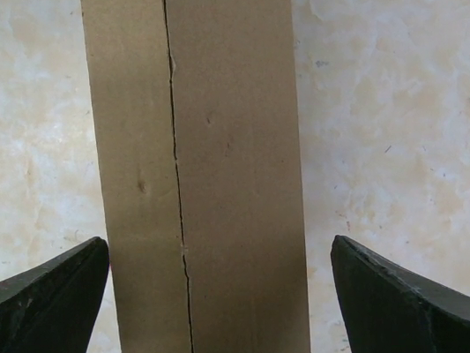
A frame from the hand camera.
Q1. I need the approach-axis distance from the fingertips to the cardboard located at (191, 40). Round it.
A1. 3cm.

